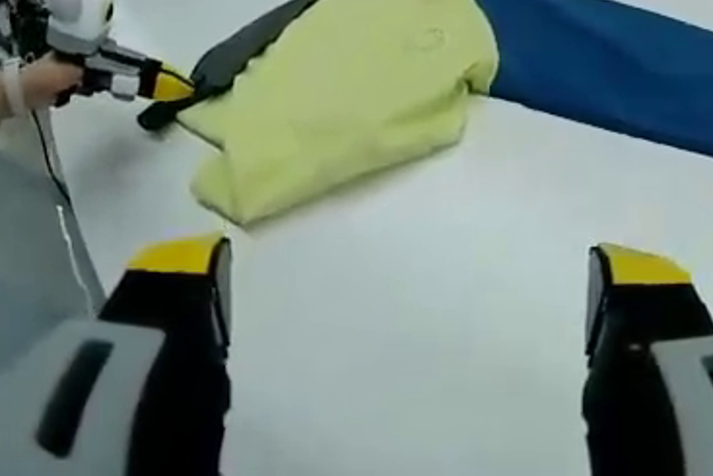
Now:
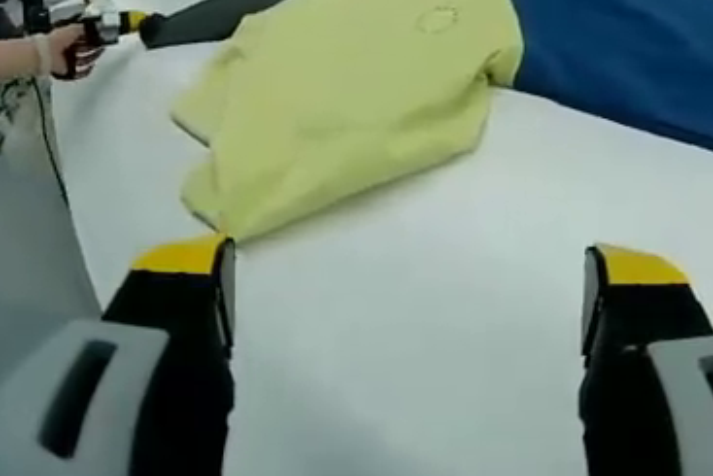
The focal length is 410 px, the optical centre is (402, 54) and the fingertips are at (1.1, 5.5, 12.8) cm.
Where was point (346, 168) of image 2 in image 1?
[343, 160]
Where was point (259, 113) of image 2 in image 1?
[267, 116]
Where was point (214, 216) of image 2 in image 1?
[221, 202]
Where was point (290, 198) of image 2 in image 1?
[291, 186]
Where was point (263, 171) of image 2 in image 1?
[266, 165]
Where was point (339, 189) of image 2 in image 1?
[336, 177]
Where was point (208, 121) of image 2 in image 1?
[216, 125]
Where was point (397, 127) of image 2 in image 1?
[387, 126]
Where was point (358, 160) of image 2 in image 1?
[353, 153]
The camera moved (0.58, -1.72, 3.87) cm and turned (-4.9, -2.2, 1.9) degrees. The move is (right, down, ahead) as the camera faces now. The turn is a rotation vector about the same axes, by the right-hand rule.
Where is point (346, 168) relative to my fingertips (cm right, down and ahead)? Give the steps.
Same point in image 1: (343, 160)
Lens distortion: small
With the camera's turn undone = (343, 160) rotated by (4.9, 2.2, -1.9) degrees = (363, 125)
Disparity in y = 125 − 168 = -43 px
Pixels from centre = 125 − 54 = 71 px
Depth = (focal length × move down − pixels from centre × move ahead) ÷ disparity = (410 × (-1.72) − 71 × 3.87) ÷ (-43) = (-705.2 − 274.77) ÷ (-43) = -979.97 ÷ (-43) = 22.8 cm
Right of the camera ≈ -3.2 cm
Down from the camera ≈ 6.5 cm
From the fingertips = (right, down, depth) − fingertips = (-3.2, 6.5, 22.8) − (1.1, 5.5, 12.8) = (-4.3, 1.0, 10.0) cm
If I closed now, would that point be between the fingertips? no
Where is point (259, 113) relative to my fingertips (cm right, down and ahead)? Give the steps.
Same point in image 1: (267, 116)
Lens distortion: small
With the camera's turn undone = (267, 116) rotated by (4.9, 2.2, -1.9) degrees = (287, 84)
Disparity in y = 84 − 113 = -29 px
Pixels from centre = 84 − 54 = 30 px
Depth = (focal length × move down − pixels from centre × move ahead) ÷ disparity = (410 × (-1.72) − 30 × 3.87) ÷ (-29) = (-705.2 − 116.1) ÷ (-29) = -821.3 ÷ (-29) = 28.3 cm
Right of the camera ≈ -10.4 cm
Down from the camera ≈ 4.3 cm
From the fingertips = (right, down, depth) − fingertips = (-10.4, 4.3, 28.3) − (1.1, 5.5, 12.8) = (-11.5, -1.2, 15.5) cm
If I closed now, would that point be between the fingertips? no
